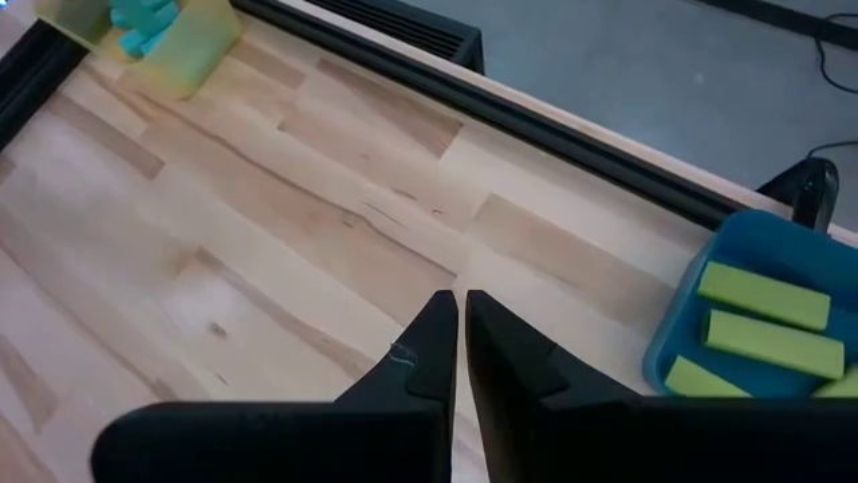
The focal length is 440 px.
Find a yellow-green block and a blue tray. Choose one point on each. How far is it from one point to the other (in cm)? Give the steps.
Yellow-green block: pixel (738, 287), depth ~ 29.4 cm
Blue tray: pixel (760, 243), depth ~ 27.4 cm
Gap in the image plane ~ 3.0 cm
Depth gap = 29.4 - 27.4 = 2.0 cm
Straight-line distance = sqrt(gap in the image plane**2 + depth gap**2) = sqrt(3.0**2 + 2.0**2) = 3.6 cm
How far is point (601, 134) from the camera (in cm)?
35.8
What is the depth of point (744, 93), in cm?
120.7
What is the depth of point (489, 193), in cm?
36.5
